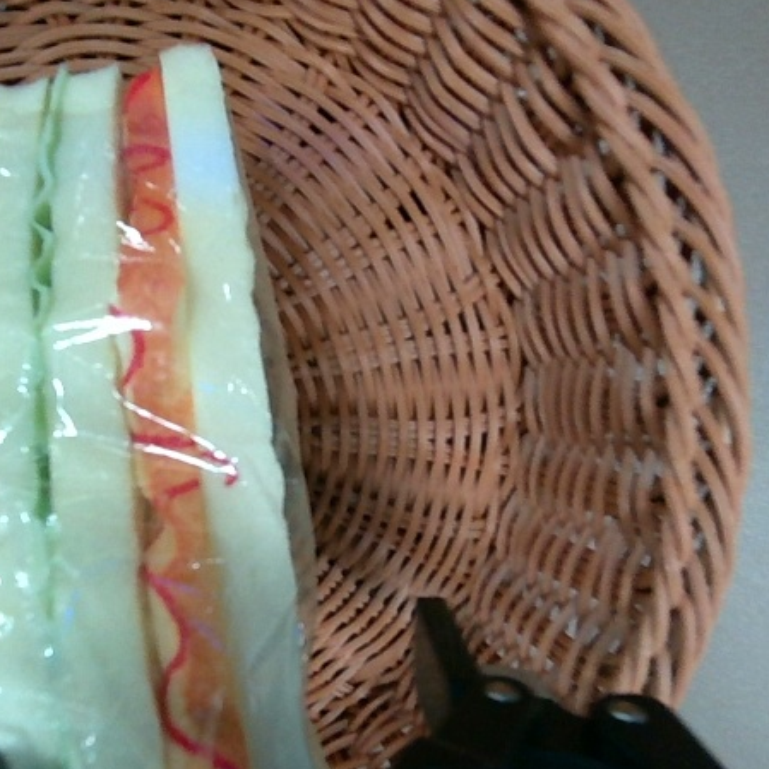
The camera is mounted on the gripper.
Prompt: Right or left: which way to slide the gripper toward the basket at (524, 327)?
Response: Relative to the end effector, the basket at (524, 327) falls on the right.

Prompt: Euclidean distance, fingertips → the wrapped sandwich at (182, 415) in millimetres?
Response: Measured at the fingertips, my distance to the wrapped sandwich at (182, 415) is 80 mm.

Prompt: Distance from the jaw tips to the basket at (524, 327) along the approach axis in millimetres?
Response: Along where the gripper points, the separation between its tips and the basket at (524, 327) is 16 mm.

